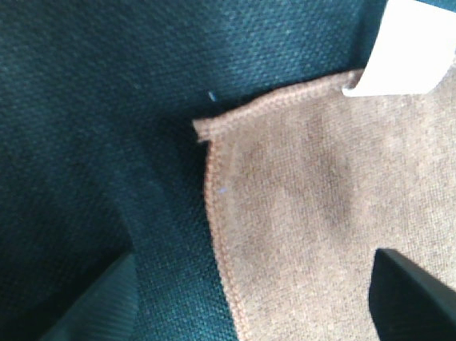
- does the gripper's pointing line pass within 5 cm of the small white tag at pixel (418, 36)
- Nope.
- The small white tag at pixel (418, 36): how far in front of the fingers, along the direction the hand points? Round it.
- 1 in.
